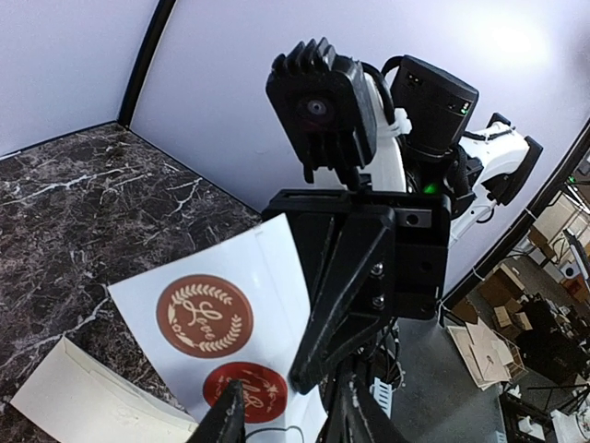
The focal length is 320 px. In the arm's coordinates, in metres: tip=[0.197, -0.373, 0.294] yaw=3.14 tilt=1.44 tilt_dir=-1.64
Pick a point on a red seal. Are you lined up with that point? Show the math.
Red seal: at (265, 387)
Where the gripper would land if lowered vertically: (268, 411)
Gap right in the image ≈ -0.005 m
Gap up in the image ≈ 0.007 m
Image right, in the arm's axes = (cos(yaw), sin(yaw)) = (cos(3.14), sin(3.14)) = (-1.000, 0.002)
Image up, in the arm's axes = (-sin(yaw), cos(yaw)) = (-0.002, -1.000)
Move = gap right × image right + gap up × image up = -0.005 × (-1.000, 0.002) + 0.007 × (-0.002, -1.000) = (0.005, -0.007) m
Target = tip + move = (0.197, -0.373) + (0.005, -0.007) = (0.202, -0.380) m
Length of the move = √(0.005² + (-0.007)²) = 0.009 m
Lined up (within 0.02 m)? 0.009 < 0.02, so yes
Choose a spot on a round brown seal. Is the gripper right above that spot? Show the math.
Round brown seal: at (204, 314)
Where the gripper would land if lowered vertically: (268, 411)
Gap right in the image ≈ -0.034 m
Gap up in the image ≈ 0.017 m
Image right, in the arm's axes = (cos(yaw), sin(yaw)) = (cos(3.14), sin(3.14)) = (-1.000, 0.002)
Image up, in the arm's axes = (-sin(yaw), cos(yaw)) = (-0.002, -1.000)
Move = gap right × image right + gap up × image up = -0.034 × (-1.000, 0.002) + 0.017 × (-0.002, -1.000) = (0.034, -0.017) m
Target = tip + move = (0.197, -0.373) + (0.034, -0.017) = (0.231, -0.390) m
Length of the move = √(0.034² + (-0.017)²) = 0.038 m
Lined up (within 0.02 m)? 0.038 ≥ 0.02, so no
